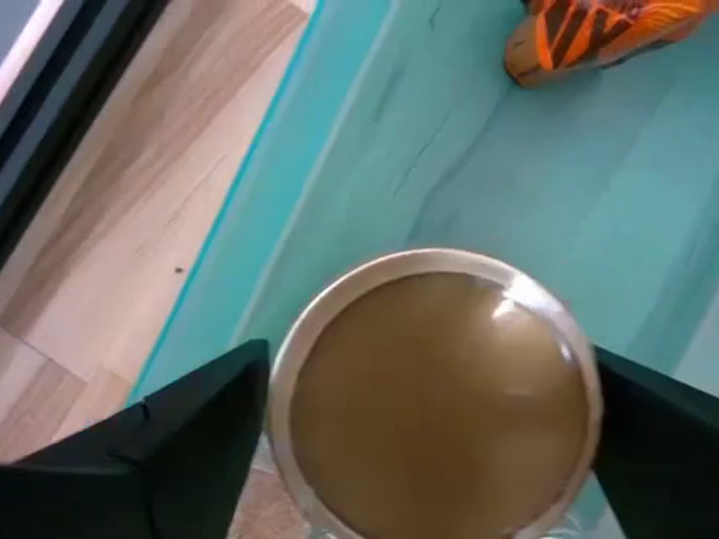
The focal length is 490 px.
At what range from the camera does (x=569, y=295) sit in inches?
7.60

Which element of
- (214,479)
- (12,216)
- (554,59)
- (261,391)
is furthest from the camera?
(12,216)

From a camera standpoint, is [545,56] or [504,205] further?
[504,205]

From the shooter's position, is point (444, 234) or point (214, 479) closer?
point (214, 479)

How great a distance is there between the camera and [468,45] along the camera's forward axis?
0.622 ft

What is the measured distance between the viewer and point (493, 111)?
7.51 inches

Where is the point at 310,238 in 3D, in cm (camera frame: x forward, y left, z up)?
(19.4, 1.9, 1.2)

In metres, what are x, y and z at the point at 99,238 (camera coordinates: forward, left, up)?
(0.197, 0.104, 0.012)

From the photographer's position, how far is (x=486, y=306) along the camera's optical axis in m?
0.08

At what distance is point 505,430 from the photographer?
0.273 feet

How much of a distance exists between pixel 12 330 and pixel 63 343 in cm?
2.1

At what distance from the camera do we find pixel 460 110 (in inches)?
7.51

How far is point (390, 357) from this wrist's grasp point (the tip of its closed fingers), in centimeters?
2.6

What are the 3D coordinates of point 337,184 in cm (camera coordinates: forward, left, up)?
(19.3, 0.8, 3.3)

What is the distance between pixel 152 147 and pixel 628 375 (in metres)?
0.18

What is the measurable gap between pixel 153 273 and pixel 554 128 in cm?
17.0

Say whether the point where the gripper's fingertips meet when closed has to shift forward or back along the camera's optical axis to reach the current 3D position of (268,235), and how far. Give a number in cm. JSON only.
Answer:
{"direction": "forward", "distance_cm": 8.6}

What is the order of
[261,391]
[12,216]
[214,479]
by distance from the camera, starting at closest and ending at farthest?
[214,479] < [261,391] < [12,216]

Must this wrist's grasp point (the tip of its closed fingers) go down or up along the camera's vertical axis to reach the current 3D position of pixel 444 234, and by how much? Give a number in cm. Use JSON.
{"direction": "up", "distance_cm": 3.4}

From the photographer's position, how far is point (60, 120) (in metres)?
0.18

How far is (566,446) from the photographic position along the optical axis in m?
0.08

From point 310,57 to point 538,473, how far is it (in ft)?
0.56

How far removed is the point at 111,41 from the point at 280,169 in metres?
0.08

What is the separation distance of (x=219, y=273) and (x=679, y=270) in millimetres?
186

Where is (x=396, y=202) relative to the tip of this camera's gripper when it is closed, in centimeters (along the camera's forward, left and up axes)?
(8.4, -0.1, 4.7)

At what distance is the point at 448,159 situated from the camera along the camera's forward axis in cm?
19.2
